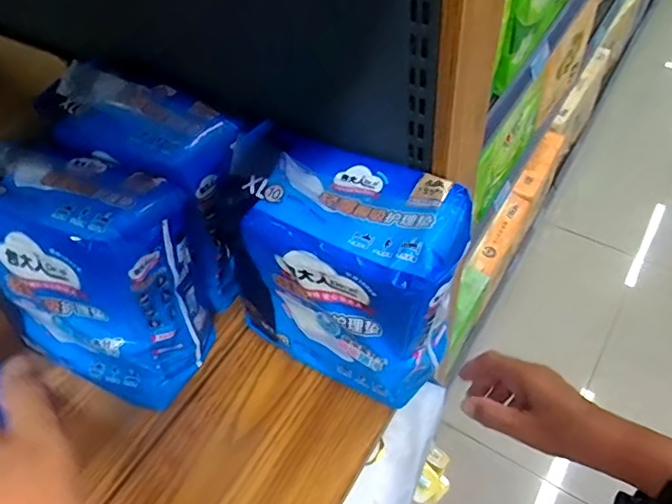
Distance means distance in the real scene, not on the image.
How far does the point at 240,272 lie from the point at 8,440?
264mm

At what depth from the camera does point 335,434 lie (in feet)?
1.829

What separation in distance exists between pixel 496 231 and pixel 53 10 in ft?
3.439

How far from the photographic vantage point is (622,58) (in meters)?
2.132

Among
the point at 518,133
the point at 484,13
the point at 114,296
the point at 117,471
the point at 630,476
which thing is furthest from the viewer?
the point at 518,133

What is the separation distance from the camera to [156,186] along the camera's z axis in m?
0.489

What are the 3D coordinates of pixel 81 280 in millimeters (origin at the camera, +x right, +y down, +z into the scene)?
(-230, 25, 477)

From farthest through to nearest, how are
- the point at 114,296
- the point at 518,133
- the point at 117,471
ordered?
the point at 518,133, the point at 117,471, the point at 114,296

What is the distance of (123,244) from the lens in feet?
1.472

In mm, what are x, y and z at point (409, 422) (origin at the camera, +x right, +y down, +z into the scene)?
(96, 222, 681)

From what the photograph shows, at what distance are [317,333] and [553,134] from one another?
50.61 inches

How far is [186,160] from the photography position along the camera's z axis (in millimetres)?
491

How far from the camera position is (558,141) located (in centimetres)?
158.8

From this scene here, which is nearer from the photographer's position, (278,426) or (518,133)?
(278,426)

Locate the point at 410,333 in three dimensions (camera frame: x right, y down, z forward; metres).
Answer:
(0.065, 0.071, 0.454)

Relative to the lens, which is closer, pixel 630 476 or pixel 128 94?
pixel 630 476

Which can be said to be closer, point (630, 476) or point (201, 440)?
point (630, 476)

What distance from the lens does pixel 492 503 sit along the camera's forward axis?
1.141m

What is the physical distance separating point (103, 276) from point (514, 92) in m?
0.810

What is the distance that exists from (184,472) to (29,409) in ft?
0.878

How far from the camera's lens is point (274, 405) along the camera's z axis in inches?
22.90

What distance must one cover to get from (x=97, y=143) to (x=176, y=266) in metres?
0.150

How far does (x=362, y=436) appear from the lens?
21.97 inches
